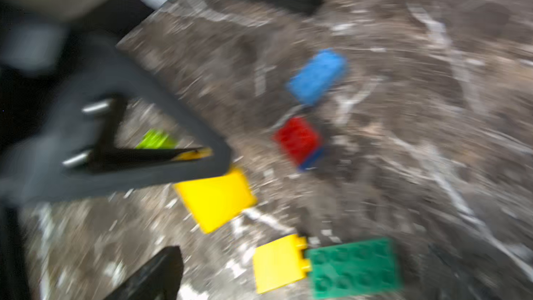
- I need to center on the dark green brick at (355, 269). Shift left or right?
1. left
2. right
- 2
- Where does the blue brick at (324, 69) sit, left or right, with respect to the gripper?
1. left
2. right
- 2
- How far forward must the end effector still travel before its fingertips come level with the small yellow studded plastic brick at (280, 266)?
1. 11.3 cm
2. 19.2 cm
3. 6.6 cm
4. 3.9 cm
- 3
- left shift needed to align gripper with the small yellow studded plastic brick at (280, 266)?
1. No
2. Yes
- 2
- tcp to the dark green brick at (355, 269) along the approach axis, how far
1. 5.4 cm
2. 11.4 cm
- 1
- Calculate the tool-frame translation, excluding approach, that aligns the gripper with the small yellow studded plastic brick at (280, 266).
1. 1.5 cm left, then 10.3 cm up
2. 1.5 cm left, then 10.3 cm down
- 2
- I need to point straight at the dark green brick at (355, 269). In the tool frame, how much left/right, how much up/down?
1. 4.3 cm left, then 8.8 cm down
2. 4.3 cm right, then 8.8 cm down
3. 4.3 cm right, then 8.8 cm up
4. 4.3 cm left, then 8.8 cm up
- 2
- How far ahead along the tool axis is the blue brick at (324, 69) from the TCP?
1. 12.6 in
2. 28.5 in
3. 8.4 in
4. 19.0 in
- 3
